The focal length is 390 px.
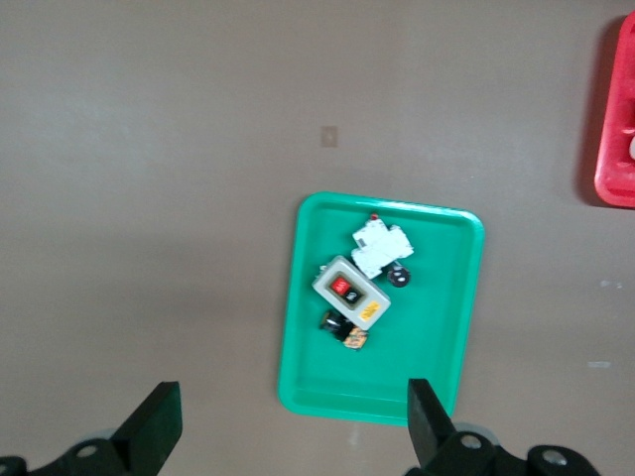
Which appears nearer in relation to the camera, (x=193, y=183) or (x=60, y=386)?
(x=193, y=183)

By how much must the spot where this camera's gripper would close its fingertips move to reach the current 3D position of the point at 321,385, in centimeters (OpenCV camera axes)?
(1.2, 15.9, 42.9)

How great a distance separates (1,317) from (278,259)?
17.37 inches

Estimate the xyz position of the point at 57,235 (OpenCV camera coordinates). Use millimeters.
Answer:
(-397, -10, 574)

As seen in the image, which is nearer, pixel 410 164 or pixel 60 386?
pixel 410 164

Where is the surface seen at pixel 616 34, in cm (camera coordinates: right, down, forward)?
(41.1, -28.9, 53.2)

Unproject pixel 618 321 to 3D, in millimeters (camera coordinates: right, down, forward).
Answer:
(454, 121, 580)

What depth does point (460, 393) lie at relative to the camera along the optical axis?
596mm

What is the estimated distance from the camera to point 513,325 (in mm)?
583

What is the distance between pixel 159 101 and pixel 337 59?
26.3 cm

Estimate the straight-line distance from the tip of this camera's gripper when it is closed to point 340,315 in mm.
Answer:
392

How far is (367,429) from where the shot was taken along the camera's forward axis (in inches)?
23.82

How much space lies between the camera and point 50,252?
577mm

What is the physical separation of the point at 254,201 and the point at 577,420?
60.7 cm

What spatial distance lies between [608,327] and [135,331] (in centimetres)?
72.6

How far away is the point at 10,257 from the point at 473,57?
74.5 centimetres

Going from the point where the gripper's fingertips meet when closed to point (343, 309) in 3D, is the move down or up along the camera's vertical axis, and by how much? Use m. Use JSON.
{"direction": "down", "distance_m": 0.030}

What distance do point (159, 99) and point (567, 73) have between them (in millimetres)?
581

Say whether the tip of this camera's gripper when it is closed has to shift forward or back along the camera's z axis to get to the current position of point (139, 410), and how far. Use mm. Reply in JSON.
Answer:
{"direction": "back", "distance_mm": 38}

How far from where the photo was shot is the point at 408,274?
0.523 metres

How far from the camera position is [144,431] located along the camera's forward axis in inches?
4.69

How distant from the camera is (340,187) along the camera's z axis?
561 mm

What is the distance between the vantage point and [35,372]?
600mm

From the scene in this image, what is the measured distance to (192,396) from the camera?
60.2 cm
